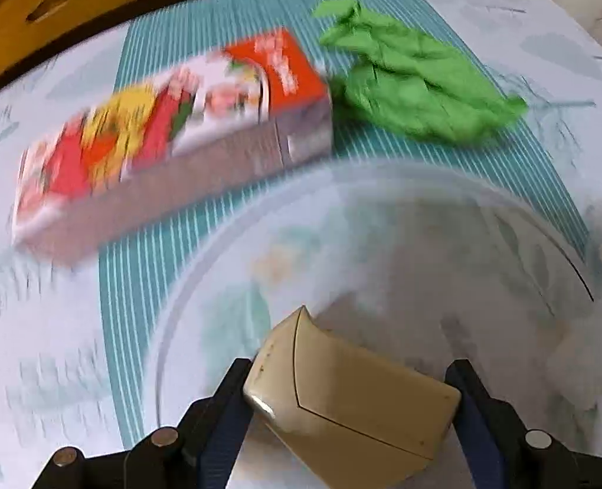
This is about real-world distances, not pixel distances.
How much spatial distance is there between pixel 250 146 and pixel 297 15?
14.9 centimetres

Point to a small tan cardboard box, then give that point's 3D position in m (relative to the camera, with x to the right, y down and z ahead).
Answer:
(355, 419), at (0.014, 0.048, 0.090)

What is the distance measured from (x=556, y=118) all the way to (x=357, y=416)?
20.3cm

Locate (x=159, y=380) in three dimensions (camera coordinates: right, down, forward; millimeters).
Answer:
(-55, 50, 124)

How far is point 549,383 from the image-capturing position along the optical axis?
0.112 metres

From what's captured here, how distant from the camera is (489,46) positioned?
0.199m

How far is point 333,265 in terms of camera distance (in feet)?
0.454

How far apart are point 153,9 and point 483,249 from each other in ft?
2.092

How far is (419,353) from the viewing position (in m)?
0.122

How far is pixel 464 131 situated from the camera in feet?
0.420

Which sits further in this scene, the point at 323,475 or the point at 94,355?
the point at 94,355

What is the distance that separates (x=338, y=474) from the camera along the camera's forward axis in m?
0.088

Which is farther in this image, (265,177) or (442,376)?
(265,177)

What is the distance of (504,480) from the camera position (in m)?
0.057

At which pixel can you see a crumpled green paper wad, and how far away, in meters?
(419, 77), 0.129 meters

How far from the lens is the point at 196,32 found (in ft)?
0.701

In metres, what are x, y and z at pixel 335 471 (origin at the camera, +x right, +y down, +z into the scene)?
(0.008, 0.064, 0.088)

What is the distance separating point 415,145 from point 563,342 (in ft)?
0.362

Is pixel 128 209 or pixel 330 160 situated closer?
pixel 128 209
